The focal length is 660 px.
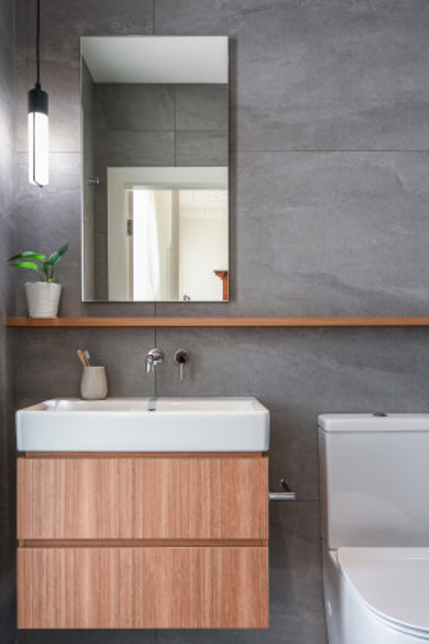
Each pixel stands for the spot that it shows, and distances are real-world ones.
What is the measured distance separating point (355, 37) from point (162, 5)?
25.7 inches

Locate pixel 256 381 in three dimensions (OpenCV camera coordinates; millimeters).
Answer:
(140, 196, 2185)

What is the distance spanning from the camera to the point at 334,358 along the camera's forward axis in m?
2.19

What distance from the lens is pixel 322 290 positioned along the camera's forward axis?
2205 mm

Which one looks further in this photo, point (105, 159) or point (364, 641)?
point (105, 159)

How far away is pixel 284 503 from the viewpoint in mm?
2188

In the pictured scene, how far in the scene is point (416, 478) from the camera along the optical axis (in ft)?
6.56

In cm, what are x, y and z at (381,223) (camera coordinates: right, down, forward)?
(56, -33, 221)

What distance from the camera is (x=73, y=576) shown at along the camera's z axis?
5.66ft

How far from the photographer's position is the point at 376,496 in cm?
199

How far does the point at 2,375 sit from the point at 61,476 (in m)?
0.47

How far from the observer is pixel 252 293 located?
221 centimetres

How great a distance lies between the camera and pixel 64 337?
2.19m

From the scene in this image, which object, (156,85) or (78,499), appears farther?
(156,85)

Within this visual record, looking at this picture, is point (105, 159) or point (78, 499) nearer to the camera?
point (78, 499)

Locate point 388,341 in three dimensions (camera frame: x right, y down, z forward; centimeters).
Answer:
(58, 7, 220)

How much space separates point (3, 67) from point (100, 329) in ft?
2.92

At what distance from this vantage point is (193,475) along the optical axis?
173cm

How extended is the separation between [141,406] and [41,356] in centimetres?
41

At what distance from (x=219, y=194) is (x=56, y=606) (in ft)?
4.37

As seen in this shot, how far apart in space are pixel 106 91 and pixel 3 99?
0.34m
